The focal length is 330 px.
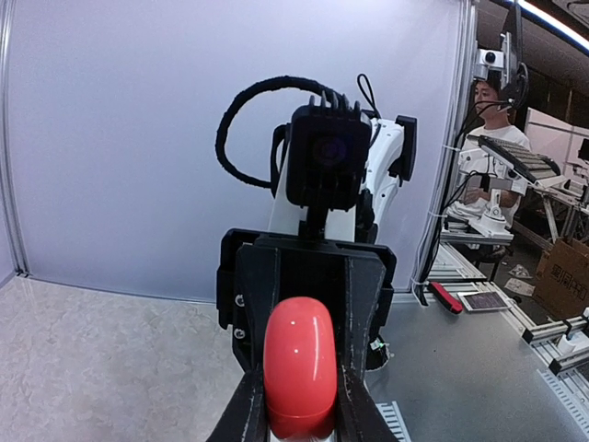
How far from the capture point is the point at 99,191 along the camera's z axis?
24.13 inches

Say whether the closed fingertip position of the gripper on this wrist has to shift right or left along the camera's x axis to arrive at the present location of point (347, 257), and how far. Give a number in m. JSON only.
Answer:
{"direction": "right", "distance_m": 0.025}

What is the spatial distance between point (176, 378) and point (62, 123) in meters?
0.56

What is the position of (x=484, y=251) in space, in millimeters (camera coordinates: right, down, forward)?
(857, 137, 1304)

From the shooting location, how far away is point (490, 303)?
0.72m

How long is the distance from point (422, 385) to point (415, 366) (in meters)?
0.05

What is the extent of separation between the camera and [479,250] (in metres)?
1.27

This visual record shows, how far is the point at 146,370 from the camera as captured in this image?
44.5 centimetres

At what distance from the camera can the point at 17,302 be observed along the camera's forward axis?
504 millimetres

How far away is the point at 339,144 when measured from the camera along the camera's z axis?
13.7 cm

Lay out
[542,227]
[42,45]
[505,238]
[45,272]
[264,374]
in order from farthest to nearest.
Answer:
[542,227], [505,238], [45,272], [42,45], [264,374]

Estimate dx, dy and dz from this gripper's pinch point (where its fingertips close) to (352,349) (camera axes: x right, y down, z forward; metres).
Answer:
(0.020, -0.002, 0.023)

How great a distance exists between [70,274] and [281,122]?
63.1 centimetres

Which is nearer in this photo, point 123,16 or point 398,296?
point 123,16

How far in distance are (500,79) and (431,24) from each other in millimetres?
195

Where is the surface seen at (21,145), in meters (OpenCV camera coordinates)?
(-0.634, -0.177, 0.550)

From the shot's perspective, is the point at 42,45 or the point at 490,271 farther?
the point at 490,271

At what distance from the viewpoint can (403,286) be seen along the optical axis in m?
0.76

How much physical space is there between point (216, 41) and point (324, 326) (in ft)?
1.97

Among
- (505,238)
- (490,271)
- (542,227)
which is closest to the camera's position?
(505,238)

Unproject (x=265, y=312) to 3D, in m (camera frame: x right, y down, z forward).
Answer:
(-0.013, 0.038, 0.131)

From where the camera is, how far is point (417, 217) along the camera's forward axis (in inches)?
27.64

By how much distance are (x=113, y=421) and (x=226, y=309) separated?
0.35 m

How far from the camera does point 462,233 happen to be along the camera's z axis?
117.4cm

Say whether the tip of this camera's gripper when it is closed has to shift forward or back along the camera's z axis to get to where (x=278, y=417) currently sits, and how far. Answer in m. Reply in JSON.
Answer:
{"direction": "back", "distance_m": 0.021}

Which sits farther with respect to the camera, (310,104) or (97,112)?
(97,112)

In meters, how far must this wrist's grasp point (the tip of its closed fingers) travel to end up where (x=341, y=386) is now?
0.02
